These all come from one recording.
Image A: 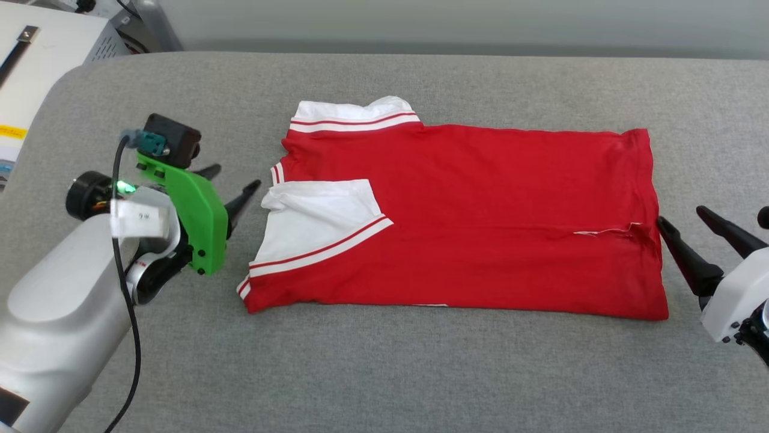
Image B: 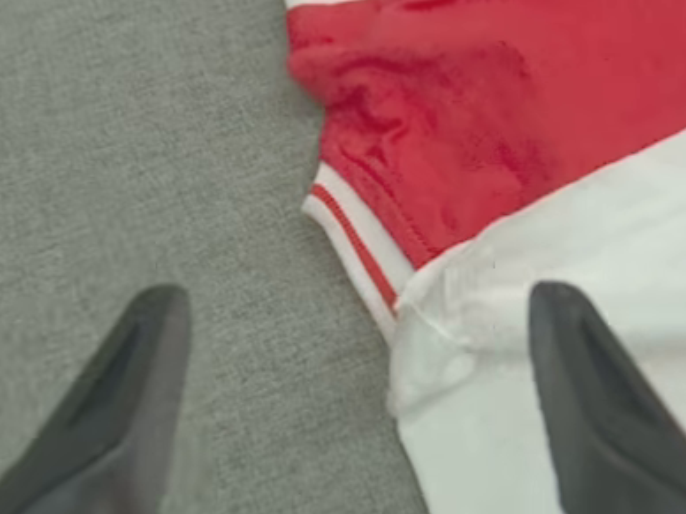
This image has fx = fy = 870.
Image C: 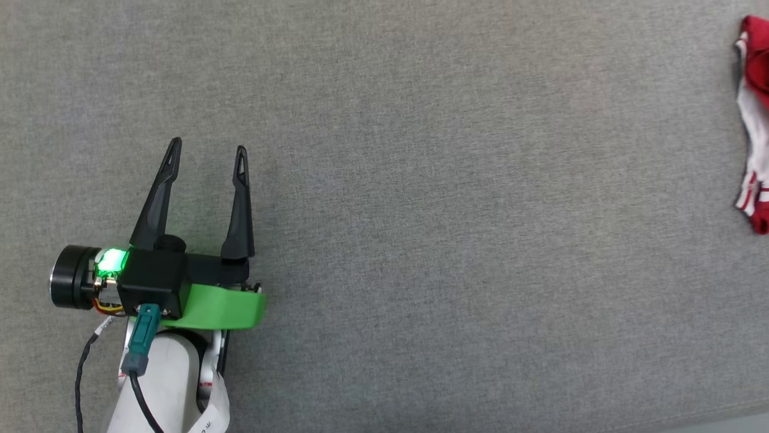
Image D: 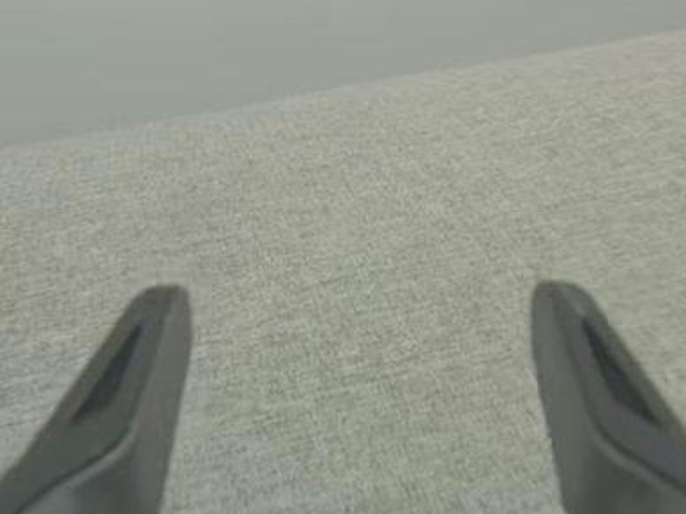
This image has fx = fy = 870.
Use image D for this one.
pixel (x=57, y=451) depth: 7.8 centimetres
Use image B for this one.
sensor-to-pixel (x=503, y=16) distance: 22.6 centimetres
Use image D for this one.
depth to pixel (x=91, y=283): 20.7 centimetres
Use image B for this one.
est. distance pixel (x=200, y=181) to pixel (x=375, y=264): 5.3 centimetres
